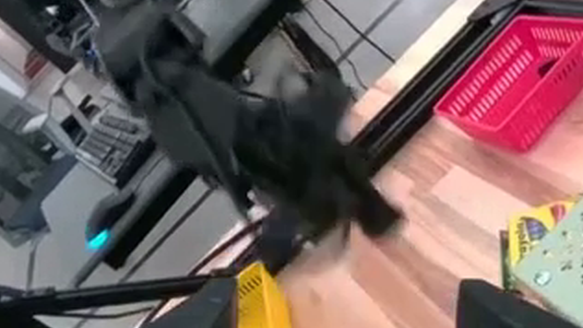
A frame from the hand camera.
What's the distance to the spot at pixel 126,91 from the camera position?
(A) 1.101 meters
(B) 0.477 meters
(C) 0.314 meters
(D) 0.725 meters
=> B
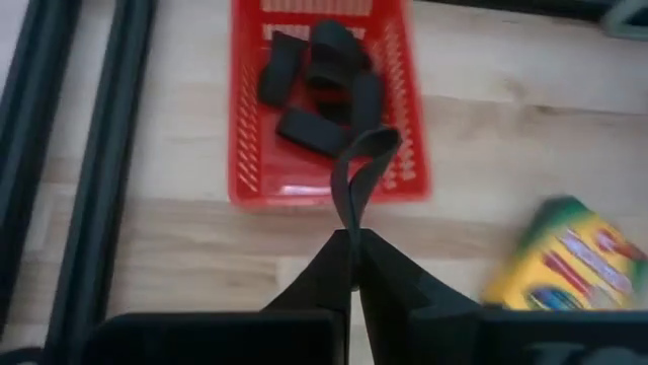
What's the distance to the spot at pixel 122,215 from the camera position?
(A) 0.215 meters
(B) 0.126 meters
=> A
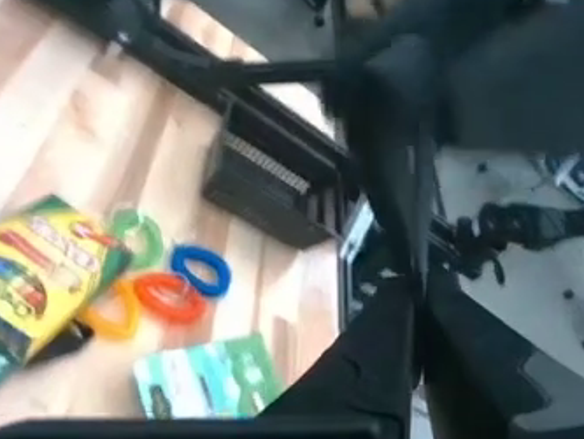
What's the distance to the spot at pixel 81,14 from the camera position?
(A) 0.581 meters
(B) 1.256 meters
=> A
